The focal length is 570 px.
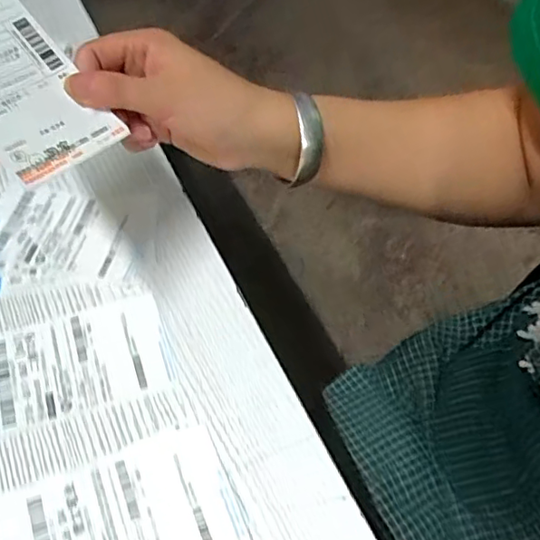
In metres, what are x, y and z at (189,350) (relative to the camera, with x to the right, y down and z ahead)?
(-0.053, 0.053, 0.367)

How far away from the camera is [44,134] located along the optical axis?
0.299 metres

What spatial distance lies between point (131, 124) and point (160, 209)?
106 millimetres

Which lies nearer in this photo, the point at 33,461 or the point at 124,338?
the point at 33,461

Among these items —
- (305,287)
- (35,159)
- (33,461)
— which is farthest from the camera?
(305,287)

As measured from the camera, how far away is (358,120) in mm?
373

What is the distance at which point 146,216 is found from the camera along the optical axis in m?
0.433

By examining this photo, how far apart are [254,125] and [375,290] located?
0.915 m

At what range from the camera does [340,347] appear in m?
1.181

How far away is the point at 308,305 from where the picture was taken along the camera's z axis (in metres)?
1.178

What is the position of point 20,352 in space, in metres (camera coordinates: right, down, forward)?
(-0.166, 0.055, 0.360)

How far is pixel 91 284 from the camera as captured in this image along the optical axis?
0.394 m

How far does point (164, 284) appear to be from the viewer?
0.397 m

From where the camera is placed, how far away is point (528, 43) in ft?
1.074

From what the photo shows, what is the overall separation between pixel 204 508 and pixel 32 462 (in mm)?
107

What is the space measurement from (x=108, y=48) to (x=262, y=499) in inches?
10.69

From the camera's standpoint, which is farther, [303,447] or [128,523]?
[303,447]

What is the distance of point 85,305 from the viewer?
1.262 feet

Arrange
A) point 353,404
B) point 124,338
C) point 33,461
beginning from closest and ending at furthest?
point 33,461 < point 124,338 < point 353,404

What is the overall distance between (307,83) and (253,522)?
5.030 feet

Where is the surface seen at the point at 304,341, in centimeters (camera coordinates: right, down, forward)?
(7.0, 14.7, 116.1)

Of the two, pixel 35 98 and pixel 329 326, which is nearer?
pixel 35 98

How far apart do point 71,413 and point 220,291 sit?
0.130m
